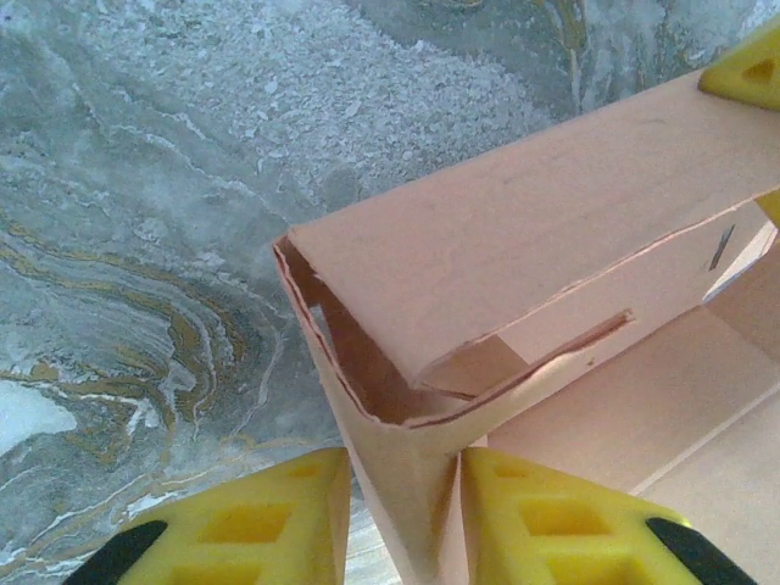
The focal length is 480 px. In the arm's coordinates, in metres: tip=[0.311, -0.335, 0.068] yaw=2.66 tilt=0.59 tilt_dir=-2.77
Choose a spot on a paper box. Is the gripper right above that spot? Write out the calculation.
Paper box: at (523, 245)
Where the gripper would land: (334, 411)
Offset right in the picture ≈ 0.010 m
Offset up in the picture ≈ 0.042 m
Picture right, in the arm's axes = (cos(yaw), sin(yaw)) = (cos(2.66), sin(2.66)) = (-0.886, 0.463)
Picture up, in the arm's axes = (-sin(yaw), cos(yaw)) = (-0.463, -0.886)
Move = offset right * picture right + offset up * picture up = 0.010 * (-0.886, 0.463) + 0.042 * (-0.463, -0.886) = (-0.028, -0.033) m
Target = tip + move = (0.311, -0.335) + (-0.028, -0.033) = (0.283, -0.368) m
Distance to move = sqrt((-0.028)^2 + (-0.033)^2) = 0.043 m
Lined up (within 0.02 m)? 0.043 >= 0.02, so no
